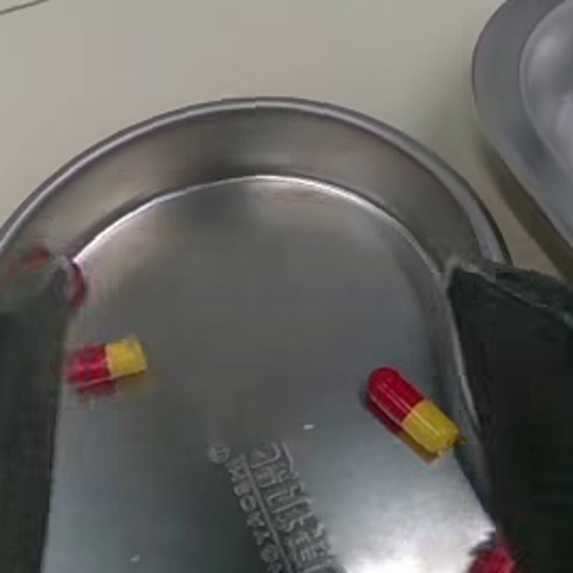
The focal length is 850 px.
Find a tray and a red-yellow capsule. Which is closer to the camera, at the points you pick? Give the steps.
Tray: at (269, 241), depth ~ 19.0 cm
Red-yellow capsule: at (393, 395), depth ~ 16.4 cm
Comparison: 16.4 < 19.0
Closer: red-yellow capsule
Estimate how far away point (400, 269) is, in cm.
18.1
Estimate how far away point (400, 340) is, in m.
0.173
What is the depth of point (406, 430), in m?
0.161
